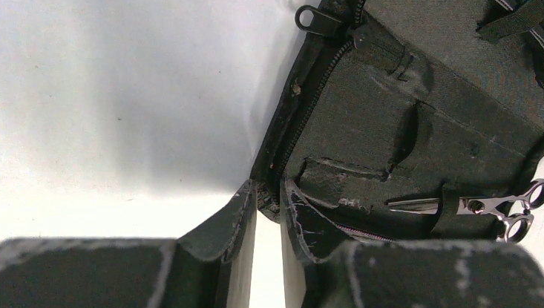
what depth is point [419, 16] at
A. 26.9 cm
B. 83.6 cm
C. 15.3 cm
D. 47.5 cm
C
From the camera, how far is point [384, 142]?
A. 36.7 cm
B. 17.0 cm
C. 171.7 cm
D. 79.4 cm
B
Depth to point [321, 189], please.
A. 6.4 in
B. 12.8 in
A
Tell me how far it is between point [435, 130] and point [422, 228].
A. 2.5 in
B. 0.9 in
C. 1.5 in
A
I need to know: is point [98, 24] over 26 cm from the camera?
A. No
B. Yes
A
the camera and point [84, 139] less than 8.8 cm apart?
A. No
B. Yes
A
